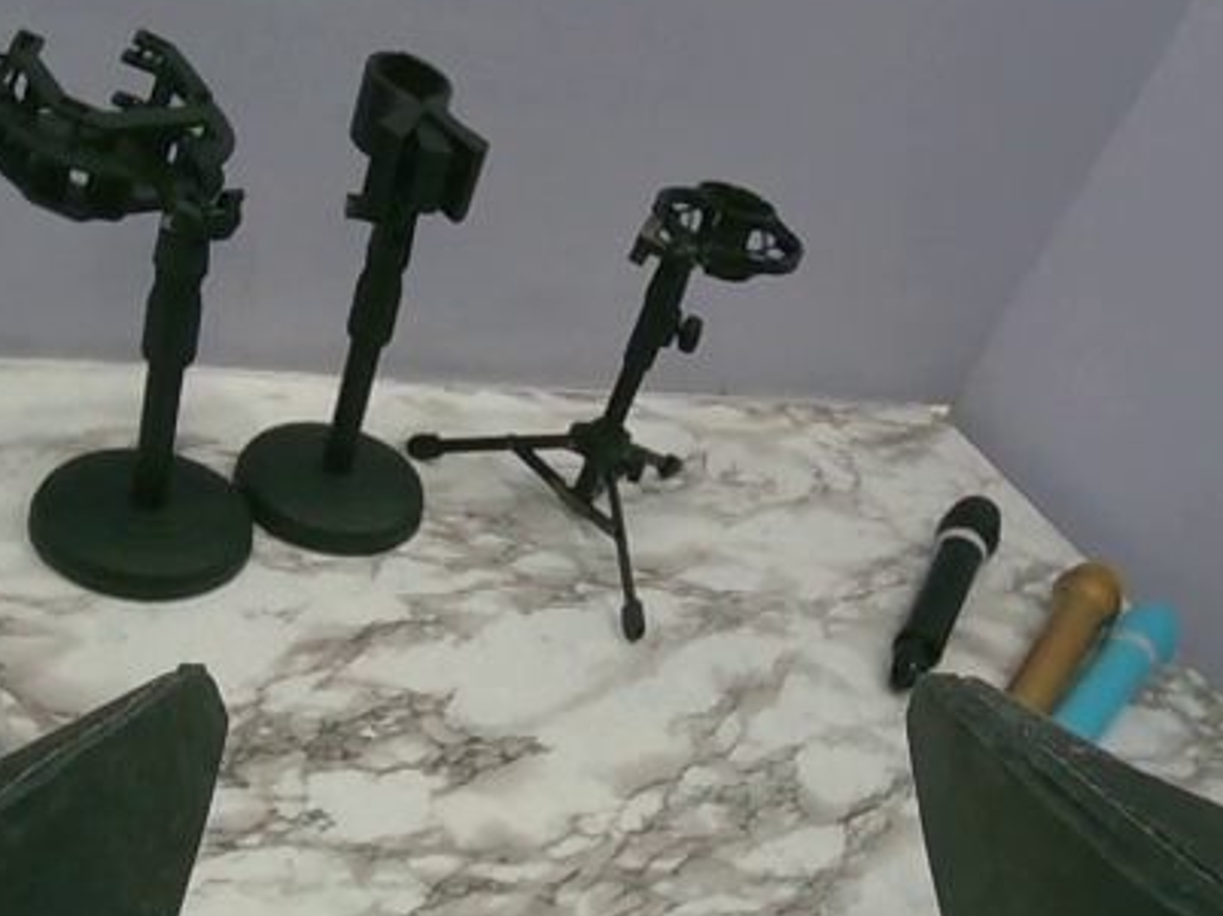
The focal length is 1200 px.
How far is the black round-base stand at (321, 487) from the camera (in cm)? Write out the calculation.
Actual size ≈ 10.7 cm
Edges: (237, 464), (422, 516)
Size in the image = √((422 − 237)² + (516 − 464)²) = 192 px
Depth = focal length × actual size / size in the image = 1200 × 10.7 / 192 = 66.9 cm
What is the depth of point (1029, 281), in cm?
105.8
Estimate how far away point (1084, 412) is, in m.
1.018
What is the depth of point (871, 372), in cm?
105.4
